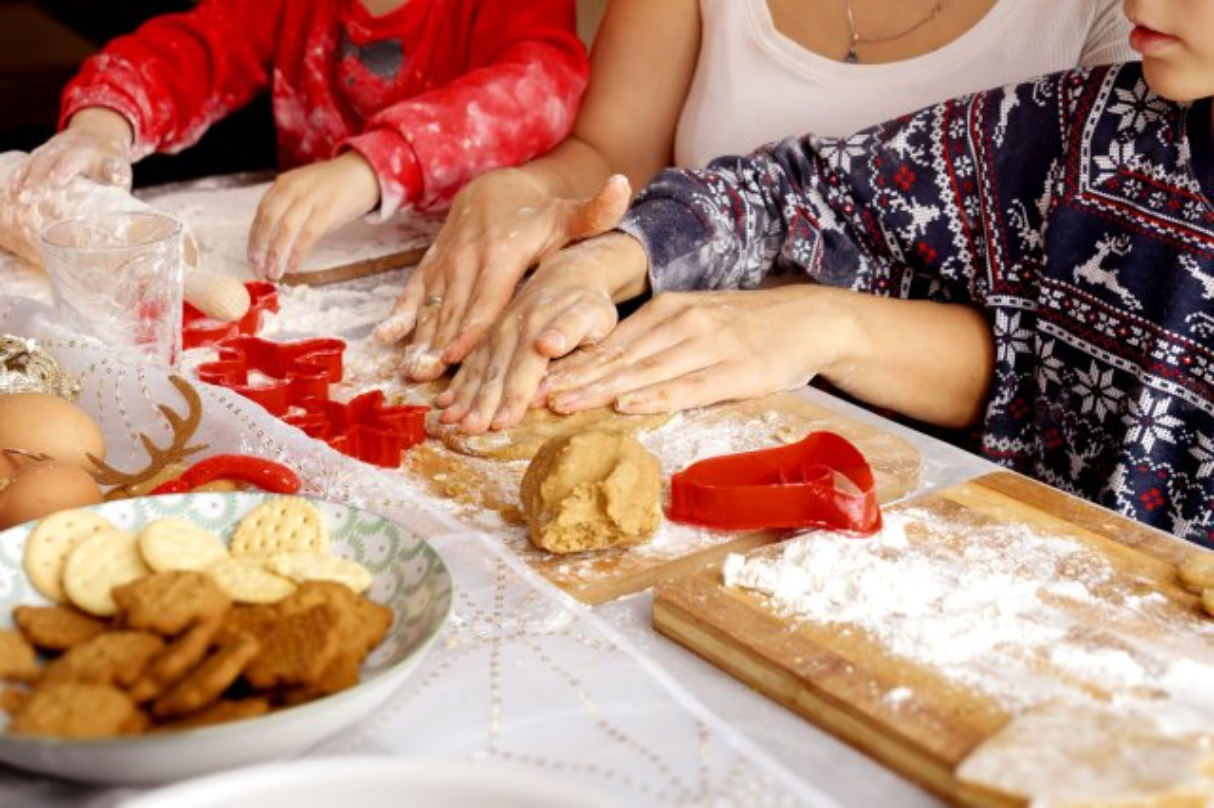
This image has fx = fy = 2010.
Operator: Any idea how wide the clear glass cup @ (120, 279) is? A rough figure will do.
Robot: 9 cm
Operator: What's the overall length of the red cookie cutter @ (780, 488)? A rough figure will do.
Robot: 10 cm
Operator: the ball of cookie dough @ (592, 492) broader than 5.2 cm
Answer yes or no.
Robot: yes
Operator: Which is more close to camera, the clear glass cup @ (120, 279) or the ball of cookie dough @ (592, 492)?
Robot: the ball of cookie dough
